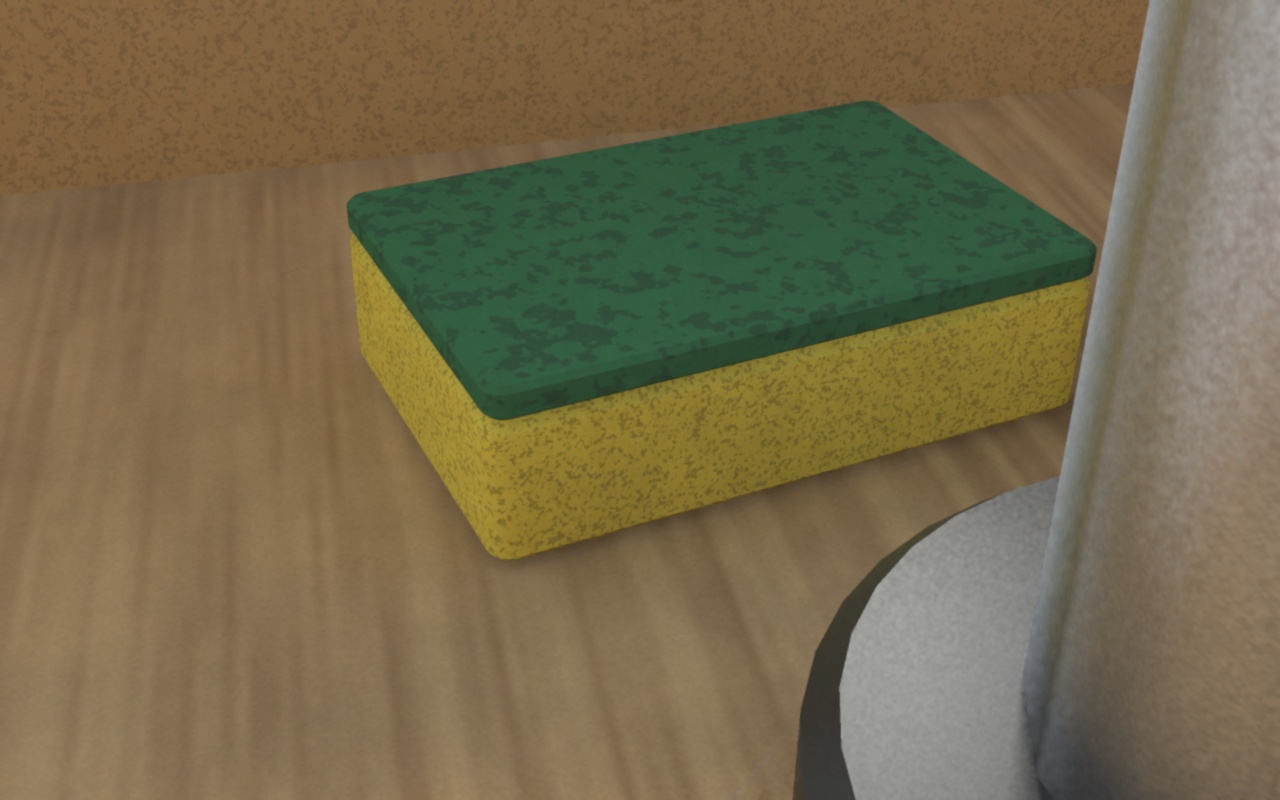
(1) Between the spot at 899,787 and the sponge at 707,316, which is nearer the lens?
Solution: spot at 899,787
(2) How far into the scene is the spot at 753,167, counting from the camera in centimetres?
Solution: 29.5
(3) I need to know which of the spot at 538,716 and the spot at 1038,222 is farther from the camera.
Solution: spot at 1038,222
